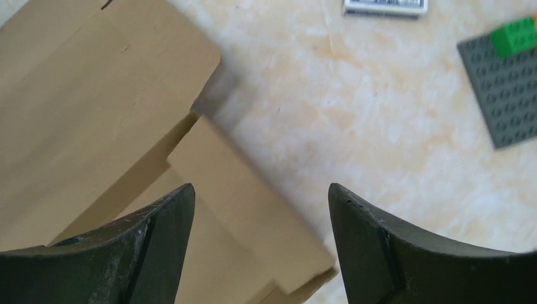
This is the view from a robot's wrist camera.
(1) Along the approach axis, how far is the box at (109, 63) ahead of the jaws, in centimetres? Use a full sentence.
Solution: The approach-axis offset between the TCP and the box at (109, 63) is 18.0 centimetres.
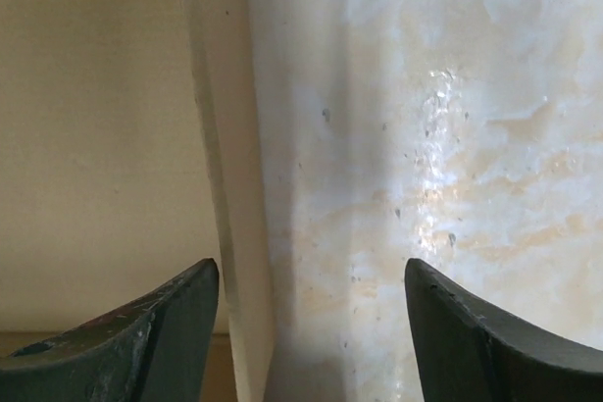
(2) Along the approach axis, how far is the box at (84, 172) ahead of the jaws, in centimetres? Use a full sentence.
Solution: The approach-axis offset between the TCP and the box at (84, 172) is 6.1 centimetres.
